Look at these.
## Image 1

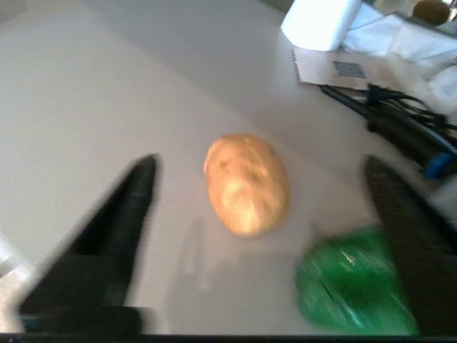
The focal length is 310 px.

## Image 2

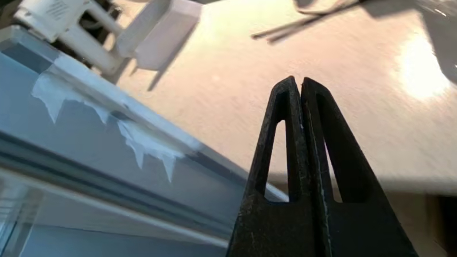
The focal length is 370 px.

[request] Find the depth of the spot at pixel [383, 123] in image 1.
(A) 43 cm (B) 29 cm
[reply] (B) 29 cm
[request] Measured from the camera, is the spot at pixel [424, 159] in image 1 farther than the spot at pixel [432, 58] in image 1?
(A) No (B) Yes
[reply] (A) No
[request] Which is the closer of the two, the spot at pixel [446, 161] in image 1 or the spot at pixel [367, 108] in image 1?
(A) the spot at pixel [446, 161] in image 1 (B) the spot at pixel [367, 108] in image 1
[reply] (A) the spot at pixel [446, 161] in image 1
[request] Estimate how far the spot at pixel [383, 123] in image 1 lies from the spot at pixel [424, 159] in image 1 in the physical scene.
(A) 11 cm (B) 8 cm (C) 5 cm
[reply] (C) 5 cm
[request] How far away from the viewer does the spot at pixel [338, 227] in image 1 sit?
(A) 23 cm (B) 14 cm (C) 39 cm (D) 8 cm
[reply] (A) 23 cm
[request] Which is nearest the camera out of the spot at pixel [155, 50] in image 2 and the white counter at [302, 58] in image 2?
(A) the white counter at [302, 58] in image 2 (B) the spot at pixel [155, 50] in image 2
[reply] (A) the white counter at [302, 58] in image 2
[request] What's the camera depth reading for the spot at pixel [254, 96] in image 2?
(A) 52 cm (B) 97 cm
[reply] (A) 52 cm
